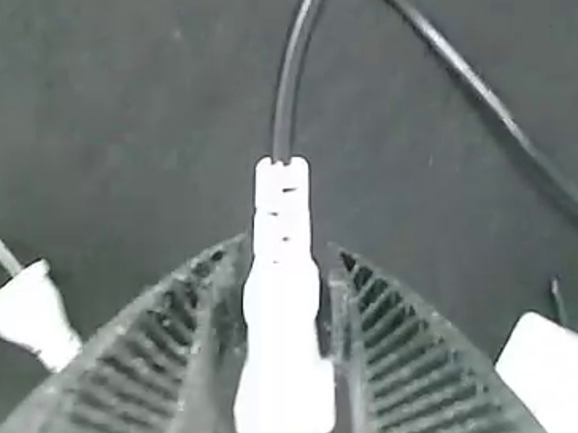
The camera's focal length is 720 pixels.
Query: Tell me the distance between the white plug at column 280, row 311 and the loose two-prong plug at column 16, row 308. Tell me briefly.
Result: Straight line: 15.4 cm.
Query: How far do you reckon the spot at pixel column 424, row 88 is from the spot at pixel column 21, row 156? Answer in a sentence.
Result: It comes to 14.5 cm.
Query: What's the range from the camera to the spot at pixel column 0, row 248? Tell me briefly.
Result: About 25.6 cm.
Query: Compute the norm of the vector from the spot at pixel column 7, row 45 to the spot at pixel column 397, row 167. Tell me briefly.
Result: Roughly 14.5 cm in a straight line.
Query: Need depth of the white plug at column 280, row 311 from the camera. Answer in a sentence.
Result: Its depth is about 11.9 cm.
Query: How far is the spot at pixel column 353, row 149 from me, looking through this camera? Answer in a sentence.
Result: The depth is 25.8 cm.
